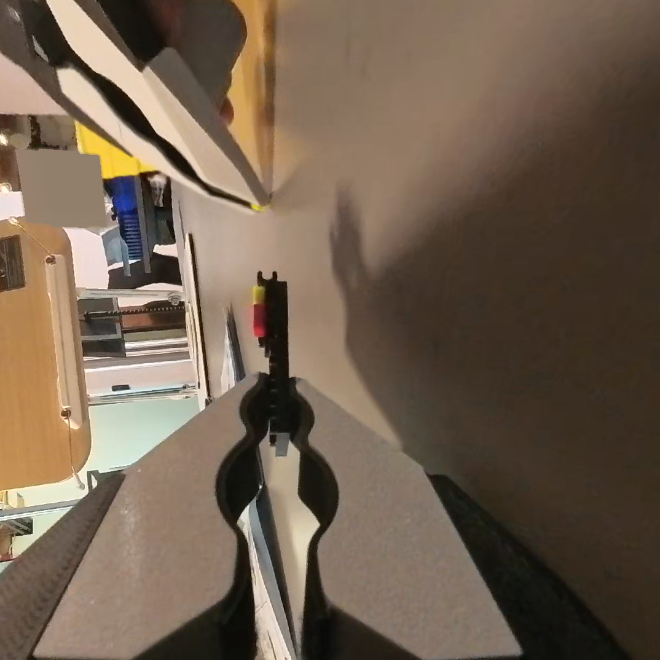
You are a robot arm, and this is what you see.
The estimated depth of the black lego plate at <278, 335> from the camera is 14 centimetres.
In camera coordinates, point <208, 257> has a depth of 46 centimetres.
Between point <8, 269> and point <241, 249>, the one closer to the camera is point <241, 249>.
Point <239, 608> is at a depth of 6 centimetres.
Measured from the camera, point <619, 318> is 7 centimetres away.
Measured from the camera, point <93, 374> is 436 centimetres away.
